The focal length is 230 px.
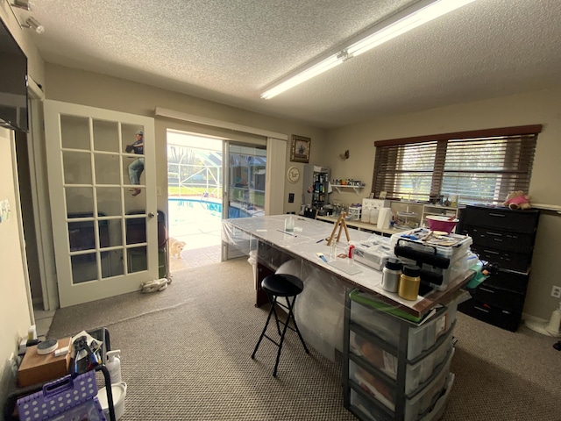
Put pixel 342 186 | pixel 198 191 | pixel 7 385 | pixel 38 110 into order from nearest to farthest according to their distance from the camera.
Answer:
pixel 7 385 → pixel 38 110 → pixel 342 186 → pixel 198 191

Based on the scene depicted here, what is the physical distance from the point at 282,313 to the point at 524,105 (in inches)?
136

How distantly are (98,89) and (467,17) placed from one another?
3.39 m

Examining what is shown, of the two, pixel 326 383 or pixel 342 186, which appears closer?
pixel 326 383

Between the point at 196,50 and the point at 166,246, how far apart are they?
2.31 meters

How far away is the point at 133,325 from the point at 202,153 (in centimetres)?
655

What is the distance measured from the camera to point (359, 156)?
4059 mm

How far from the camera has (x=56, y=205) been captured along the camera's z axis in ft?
7.44

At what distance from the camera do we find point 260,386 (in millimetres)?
1570

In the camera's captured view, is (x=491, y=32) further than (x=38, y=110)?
No

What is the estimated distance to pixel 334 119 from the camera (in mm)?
3941

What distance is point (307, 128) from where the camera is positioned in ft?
14.5

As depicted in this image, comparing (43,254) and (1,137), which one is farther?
(43,254)

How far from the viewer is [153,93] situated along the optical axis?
2.84 metres

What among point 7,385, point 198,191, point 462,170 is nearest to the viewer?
point 7,385

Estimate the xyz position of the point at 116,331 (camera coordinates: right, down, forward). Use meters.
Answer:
(-1.46, 1.08, 2.03)

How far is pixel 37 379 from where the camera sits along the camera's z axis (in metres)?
1.17

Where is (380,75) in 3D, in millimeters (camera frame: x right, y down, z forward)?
(999, -1339, 2268)

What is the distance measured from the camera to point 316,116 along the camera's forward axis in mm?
3789

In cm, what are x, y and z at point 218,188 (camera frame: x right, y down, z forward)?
(-216, -78, 795)

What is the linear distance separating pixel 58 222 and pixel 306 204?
3.53m

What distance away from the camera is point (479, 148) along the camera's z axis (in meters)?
2.85

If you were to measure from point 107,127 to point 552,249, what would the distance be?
489cm
